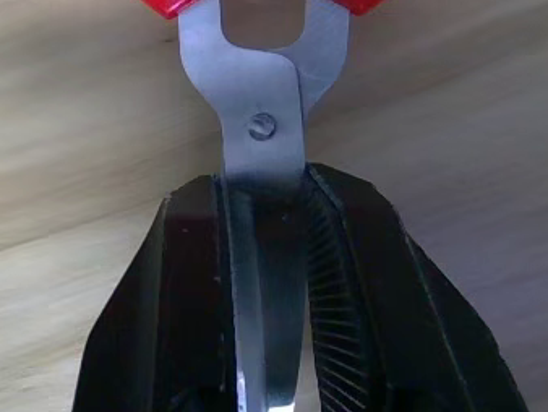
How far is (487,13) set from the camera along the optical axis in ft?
0.369

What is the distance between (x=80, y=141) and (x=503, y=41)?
8.0 centimetres

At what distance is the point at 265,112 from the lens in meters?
0.094

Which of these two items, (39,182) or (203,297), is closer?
(203,297)

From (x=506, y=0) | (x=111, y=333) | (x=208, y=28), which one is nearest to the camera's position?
(x=111, y=333)

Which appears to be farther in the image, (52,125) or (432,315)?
(52,125)

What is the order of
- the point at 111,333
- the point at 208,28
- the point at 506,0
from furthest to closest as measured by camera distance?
the point at 506,0
the point at 208,28
the point at 111,333

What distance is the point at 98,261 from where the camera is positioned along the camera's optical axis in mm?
123

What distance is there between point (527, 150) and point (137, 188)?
2.83 inches

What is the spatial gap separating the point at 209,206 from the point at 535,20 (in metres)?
0.071

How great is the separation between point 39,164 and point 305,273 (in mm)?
57

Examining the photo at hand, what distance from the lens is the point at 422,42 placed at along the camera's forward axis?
0.372ft

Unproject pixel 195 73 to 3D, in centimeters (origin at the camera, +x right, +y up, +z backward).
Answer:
(-1.2, 2.0, -9.3)

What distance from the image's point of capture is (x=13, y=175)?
12.0cm

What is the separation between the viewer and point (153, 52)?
0.114 metres

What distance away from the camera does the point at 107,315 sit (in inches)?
2.72

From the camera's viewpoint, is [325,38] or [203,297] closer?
[203,297]

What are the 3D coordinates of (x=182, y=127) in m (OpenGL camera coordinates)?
(-0.017, 0.015, -0.117)

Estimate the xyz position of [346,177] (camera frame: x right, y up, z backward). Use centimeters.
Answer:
(1.0, 0.4, -9.1)

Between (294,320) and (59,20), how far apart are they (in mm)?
69

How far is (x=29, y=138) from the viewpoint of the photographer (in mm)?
119

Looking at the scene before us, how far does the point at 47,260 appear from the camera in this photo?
4.83 inches

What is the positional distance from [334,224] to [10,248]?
0.240ft
